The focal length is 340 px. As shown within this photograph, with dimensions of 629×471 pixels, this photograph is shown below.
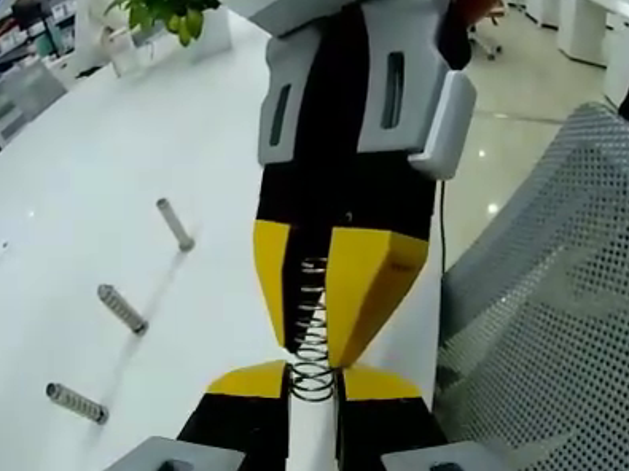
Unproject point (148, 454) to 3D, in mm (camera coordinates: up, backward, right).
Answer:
(-45, -52, -33)

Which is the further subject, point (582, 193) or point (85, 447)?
point (85, 447)

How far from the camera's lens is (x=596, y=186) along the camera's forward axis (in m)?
0.121

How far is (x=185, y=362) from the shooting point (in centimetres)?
22.9

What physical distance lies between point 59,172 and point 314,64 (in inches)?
23.12

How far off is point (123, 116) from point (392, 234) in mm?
683

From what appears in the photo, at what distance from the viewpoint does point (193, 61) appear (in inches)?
29.35

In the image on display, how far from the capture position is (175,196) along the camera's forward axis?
365mm

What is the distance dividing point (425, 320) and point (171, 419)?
19.6 cm

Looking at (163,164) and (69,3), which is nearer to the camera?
(163,164)

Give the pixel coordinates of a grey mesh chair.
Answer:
(613, 339)

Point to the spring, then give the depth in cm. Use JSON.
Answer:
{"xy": [314, 328], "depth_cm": 11.8}

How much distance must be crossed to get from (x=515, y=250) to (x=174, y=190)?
352 millimetres

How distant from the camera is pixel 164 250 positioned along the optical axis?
1.014 ft

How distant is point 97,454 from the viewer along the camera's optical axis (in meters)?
0.176

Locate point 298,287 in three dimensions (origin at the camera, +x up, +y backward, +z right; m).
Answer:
(-0.018, -0.117, -0.006)

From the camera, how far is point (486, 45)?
2.427m

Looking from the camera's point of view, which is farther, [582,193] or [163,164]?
[163,164]

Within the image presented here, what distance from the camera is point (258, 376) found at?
96mm
